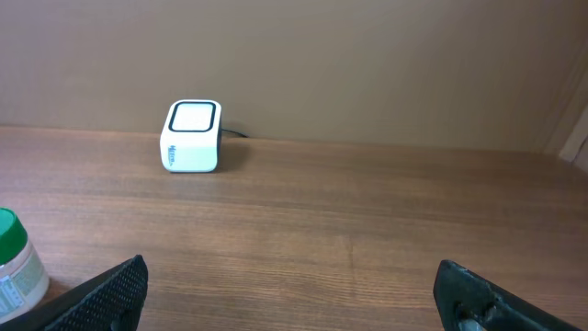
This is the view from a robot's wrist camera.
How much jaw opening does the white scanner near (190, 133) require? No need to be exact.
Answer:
Best guess: 9 cm.
